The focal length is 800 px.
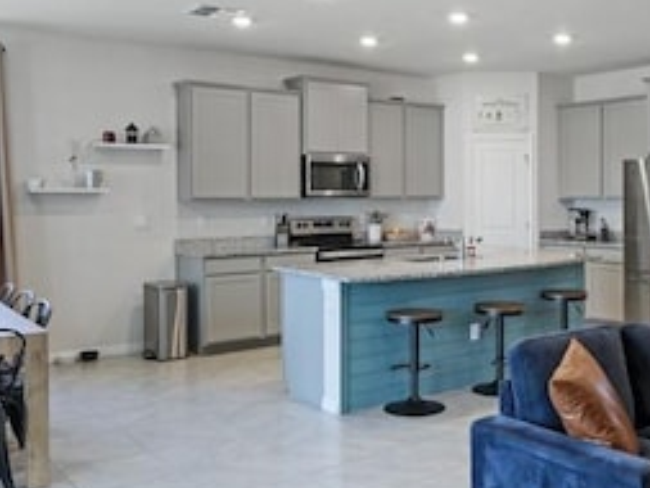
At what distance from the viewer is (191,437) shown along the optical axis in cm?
484

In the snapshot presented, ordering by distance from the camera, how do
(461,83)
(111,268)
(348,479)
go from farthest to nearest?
(461,83)
(111,268)
(348,479)

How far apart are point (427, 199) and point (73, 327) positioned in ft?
12.3

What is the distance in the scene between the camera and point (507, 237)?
28.5 feet

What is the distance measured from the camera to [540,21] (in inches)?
234

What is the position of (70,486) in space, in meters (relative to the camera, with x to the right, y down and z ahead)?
(-1.17, 1.15, 4.16)

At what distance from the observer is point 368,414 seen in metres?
5.13

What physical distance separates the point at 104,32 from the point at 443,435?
434 centimetres

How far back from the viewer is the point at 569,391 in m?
2.69

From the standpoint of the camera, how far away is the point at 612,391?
2.81 m

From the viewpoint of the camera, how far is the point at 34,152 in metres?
6.99

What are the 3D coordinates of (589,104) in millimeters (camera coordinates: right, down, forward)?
(2885, -1523, 8351)

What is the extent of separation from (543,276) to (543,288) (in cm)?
10

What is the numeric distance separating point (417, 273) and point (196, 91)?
318 centimetres

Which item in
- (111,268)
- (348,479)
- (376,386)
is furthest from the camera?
(111,268)

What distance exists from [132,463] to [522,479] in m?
2.39

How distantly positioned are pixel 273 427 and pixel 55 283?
2.98 meters

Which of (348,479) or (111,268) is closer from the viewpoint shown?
(348,479)

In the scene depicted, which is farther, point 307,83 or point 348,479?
point 307,83

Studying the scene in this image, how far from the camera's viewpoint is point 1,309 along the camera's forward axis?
16.4 feet

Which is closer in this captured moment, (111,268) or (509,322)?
(509,322)

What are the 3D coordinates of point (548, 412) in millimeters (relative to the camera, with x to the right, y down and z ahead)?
(813, 609, 2844)

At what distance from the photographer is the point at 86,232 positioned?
723 centimetres
